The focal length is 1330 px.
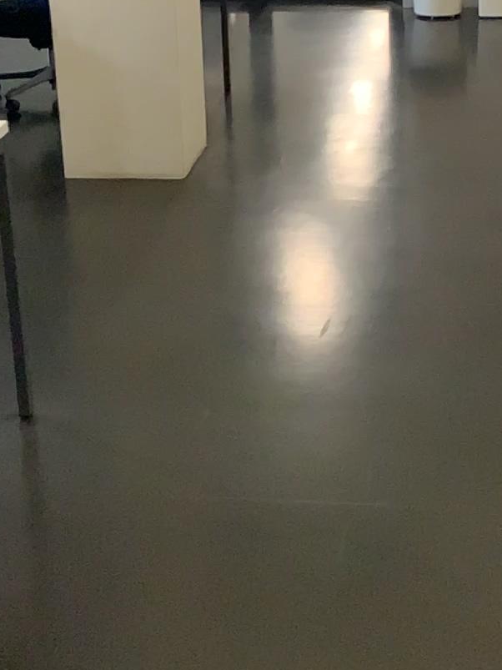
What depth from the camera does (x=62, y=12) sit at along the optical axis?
4.80 meters

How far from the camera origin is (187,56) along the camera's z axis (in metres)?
4.85

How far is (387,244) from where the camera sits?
4.21 meters

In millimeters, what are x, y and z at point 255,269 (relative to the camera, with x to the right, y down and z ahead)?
(15, -201, 4057)

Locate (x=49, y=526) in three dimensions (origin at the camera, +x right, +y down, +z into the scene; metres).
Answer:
(-0.41, 0.38, 2.78)

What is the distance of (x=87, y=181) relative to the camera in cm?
489

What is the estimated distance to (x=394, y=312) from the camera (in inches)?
147

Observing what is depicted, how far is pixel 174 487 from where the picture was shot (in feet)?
9.54

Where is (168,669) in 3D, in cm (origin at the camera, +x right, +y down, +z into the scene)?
(-14, 56, 236)

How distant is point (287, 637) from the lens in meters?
2.42

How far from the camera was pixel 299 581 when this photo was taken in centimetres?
258

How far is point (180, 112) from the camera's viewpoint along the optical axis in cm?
490
